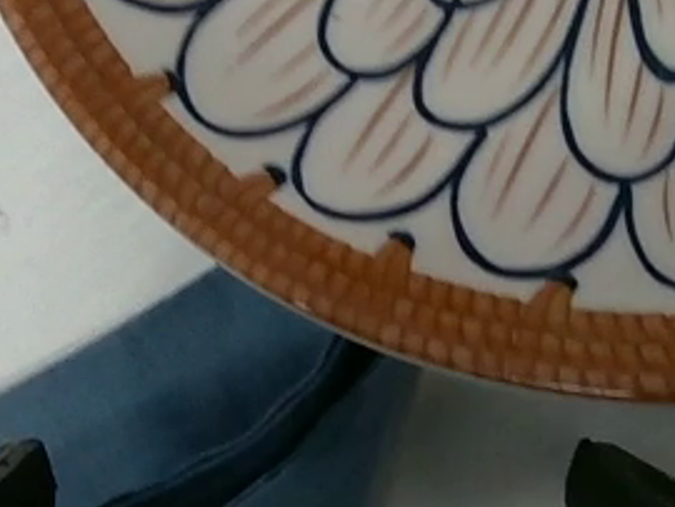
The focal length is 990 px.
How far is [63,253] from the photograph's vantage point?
17.8 cm

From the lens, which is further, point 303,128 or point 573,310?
point 303,128

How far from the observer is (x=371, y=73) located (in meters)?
0.145

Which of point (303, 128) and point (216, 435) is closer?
point (303, 128)

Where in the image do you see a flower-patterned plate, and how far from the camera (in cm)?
(591, 8), 14.0 cm

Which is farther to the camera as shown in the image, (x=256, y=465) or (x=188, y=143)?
(x=256, y=465)

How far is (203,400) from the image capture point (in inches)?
6.65

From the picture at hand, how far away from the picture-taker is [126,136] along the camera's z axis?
13.4 cm

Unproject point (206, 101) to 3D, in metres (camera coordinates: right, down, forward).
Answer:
(-0.019, -0.021, 0.140)

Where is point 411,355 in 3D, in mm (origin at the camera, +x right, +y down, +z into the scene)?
(9, 13, 119)

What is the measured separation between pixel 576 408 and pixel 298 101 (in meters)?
0.062

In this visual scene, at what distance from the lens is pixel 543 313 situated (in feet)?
0.398

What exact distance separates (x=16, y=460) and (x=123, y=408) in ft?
0.137

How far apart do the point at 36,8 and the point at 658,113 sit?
8.6 cm

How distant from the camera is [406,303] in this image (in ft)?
0.406

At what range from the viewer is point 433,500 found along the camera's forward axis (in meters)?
0.156

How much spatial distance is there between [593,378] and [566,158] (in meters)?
0.035

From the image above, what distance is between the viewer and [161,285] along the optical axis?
17.2 centimetres
